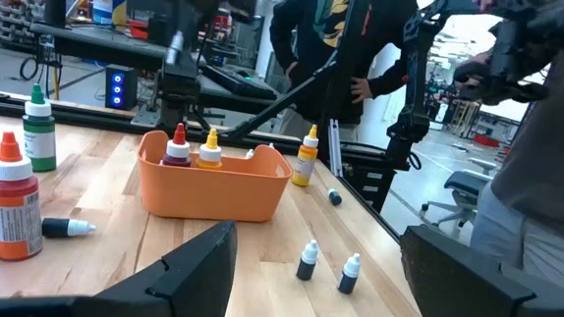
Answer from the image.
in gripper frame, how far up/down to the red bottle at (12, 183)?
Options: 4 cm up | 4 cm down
4 cm down

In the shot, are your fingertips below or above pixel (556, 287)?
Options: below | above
above

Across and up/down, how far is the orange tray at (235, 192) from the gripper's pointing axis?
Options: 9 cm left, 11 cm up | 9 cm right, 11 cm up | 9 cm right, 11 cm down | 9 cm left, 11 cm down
9 cm left, 11 cm down

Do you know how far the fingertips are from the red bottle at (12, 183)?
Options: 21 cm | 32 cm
32 cm

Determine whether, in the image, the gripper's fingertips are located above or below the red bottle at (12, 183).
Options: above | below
below

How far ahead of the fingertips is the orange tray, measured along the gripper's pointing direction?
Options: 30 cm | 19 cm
30 cm

